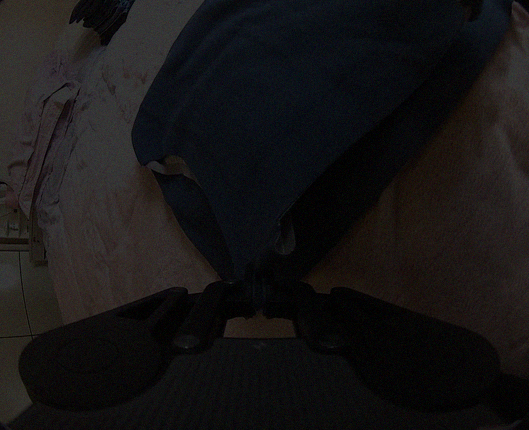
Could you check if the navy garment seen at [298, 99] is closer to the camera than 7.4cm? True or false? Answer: false
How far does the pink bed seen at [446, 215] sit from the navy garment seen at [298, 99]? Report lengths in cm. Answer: 10.9cm
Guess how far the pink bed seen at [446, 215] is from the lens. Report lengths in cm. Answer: 11.0cm
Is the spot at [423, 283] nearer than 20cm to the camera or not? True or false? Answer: true
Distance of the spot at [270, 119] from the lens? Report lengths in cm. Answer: 13.8cm
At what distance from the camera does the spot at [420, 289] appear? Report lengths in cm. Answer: 11.9cm
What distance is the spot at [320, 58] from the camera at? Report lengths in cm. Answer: 12.8cm
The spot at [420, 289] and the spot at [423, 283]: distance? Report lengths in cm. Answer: 0.4cm
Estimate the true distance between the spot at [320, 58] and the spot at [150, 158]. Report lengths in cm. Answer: 17.3cm
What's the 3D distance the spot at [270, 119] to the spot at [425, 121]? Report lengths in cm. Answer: 9.3cm
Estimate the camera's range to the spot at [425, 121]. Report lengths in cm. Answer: 11.2cm
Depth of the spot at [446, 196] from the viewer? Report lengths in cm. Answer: 11.0cm
